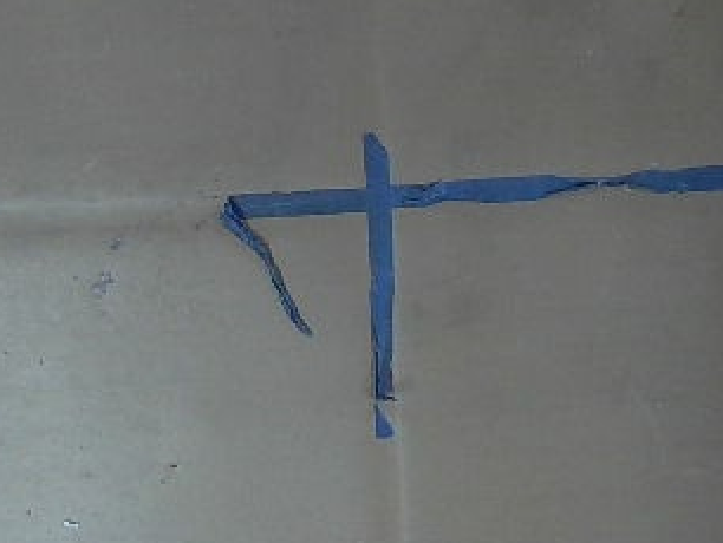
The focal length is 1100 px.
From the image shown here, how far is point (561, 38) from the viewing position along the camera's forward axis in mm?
456

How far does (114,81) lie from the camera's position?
457 mm

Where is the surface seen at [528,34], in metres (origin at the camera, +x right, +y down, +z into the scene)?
(0.067, -0.095, 0.455)

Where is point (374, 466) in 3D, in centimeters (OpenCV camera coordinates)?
(0.6, 8.4, 47.0)

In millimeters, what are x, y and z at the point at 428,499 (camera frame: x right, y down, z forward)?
(29, 99, 471)

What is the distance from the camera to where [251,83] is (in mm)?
457

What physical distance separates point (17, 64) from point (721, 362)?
0.32 metres

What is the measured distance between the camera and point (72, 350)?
466mm

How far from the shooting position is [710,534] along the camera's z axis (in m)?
0.47

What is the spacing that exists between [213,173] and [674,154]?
0.19m

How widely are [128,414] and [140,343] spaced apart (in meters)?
0.03

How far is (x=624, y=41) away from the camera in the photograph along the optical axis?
45.6cm

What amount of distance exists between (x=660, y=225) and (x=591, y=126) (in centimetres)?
5.0

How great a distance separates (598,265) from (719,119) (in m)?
0.07

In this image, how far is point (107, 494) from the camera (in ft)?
1.55

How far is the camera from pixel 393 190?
0.46 meters

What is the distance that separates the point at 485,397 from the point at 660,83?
0.481ft

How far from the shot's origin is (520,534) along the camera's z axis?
473 millimetres
